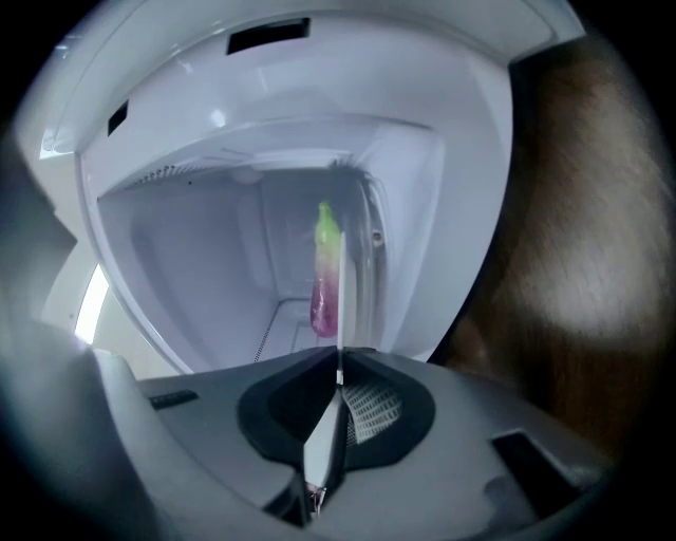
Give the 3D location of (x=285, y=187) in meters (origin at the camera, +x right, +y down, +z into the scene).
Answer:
(-0.091, -0.136, 0.248)

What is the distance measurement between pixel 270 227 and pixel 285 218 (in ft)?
0.116

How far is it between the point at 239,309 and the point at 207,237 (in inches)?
4.74

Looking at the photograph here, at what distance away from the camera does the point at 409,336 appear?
7.6 cm

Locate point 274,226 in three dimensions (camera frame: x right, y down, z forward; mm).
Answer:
(-123, -78, 286)

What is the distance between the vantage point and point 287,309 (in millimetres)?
353

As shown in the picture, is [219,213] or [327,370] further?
[219,213]

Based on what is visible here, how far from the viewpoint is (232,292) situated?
0.668ft

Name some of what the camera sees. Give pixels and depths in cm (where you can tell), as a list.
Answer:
- eggplant (323, 303): 14.9 cm
- plate (344, 285)
- microwave (200, 253): 13.5 cm

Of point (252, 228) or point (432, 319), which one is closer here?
point (432, 319)

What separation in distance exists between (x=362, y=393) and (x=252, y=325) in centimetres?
23.4

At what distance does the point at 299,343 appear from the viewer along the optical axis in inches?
11.63

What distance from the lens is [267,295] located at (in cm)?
31.5

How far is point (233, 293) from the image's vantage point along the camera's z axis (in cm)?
20.6

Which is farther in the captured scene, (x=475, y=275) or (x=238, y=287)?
(x=238, y=287)

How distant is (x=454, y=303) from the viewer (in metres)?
0.064

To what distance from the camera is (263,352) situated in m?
0.245

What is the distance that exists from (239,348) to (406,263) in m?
0.249
